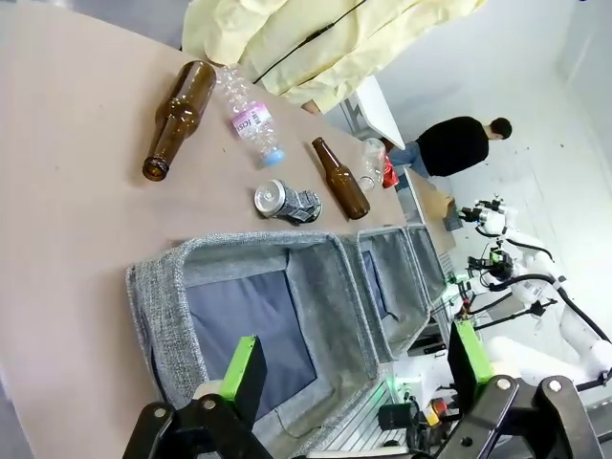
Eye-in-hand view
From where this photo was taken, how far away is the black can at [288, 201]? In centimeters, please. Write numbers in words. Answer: forty-seven centimetres
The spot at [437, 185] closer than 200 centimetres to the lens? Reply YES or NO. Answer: NO
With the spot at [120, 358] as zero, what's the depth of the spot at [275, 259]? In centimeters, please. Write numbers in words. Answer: twenty-one centimetres
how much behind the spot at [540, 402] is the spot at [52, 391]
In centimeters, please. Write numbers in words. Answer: eleven centimetres
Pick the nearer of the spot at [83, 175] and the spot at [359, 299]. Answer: the spot at [83, 175]
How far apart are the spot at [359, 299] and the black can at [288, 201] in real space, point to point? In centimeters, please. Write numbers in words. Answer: seventeen centimetres
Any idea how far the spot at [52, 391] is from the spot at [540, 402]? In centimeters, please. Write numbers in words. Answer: twenty-nine centimetres
